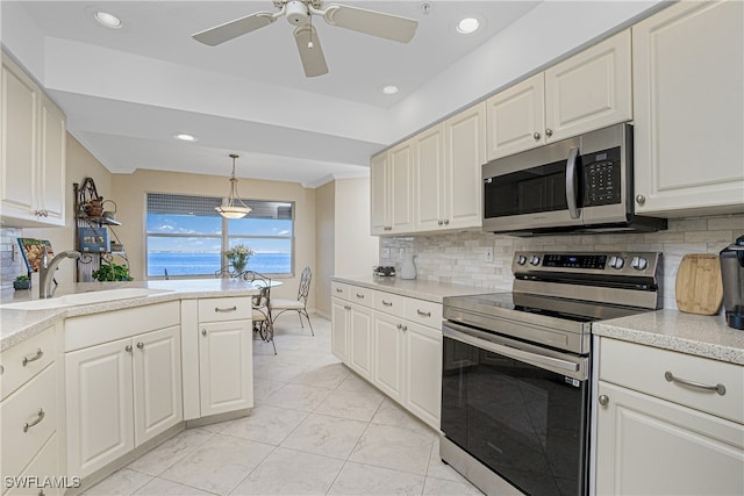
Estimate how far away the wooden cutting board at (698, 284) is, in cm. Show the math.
Endpoints: (698, 253), (698, 315)
Real span: about 25.5 cm
Span in pixels = 315 - 253 = 62 px
Focal length: about 360 px
Depth = focal length * real span / span in pixels = 360 * 25.5 / 62 = 148.1 cm
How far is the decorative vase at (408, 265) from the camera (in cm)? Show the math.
Endpoints: (408, 254), (408, 279)
Real span: about 24.2 cm
Span in pixels = 279 - 254 = 25 px
Depth = focal length * real span / span in pixels = 360 * 24.2 / 25 = 348.5 cm
